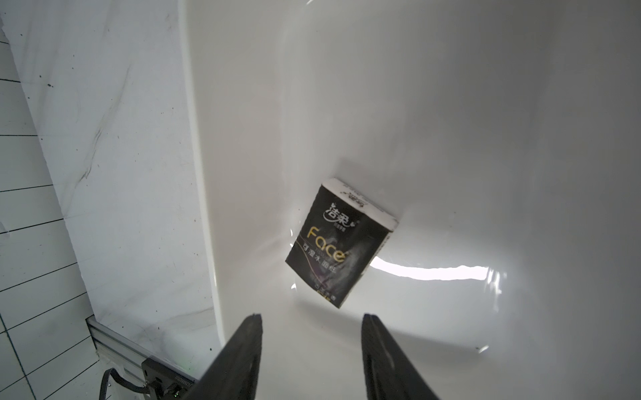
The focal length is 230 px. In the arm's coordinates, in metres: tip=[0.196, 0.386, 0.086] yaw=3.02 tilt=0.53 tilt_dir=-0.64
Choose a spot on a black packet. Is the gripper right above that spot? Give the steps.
Black packet: at (346, 231)
Going straight down, the gripper lands at: (347, 277)
Error right in the image ~ -0.002 m
Error up in the image ~ 0.027 m
Image right, in the arm's axes = (cos(yaw), sin(yaw)) = (cos(3.02), sin(3.02)) = (-0.993, 0.121)
Image up, in the arm's axes = (-sin(yaw), cos(yaw)) = (-0.121, -0.993)
Move = error right * image right + error up * image up = -0.002 * (-0.993, 0.121) + 0.027 * (-0.121, -0.993) = (-0.001, -0.027) m
New position = tip + move = (0.196, 0.386) + (-0.001, -0.027) = (0.195, 0.359) m
Length of the move = sqrt((-0.001)**2 + (-0.027)**2) = 0.027 m
Lined up (within 0.02 m)? 0.027 >= 0.02, so no
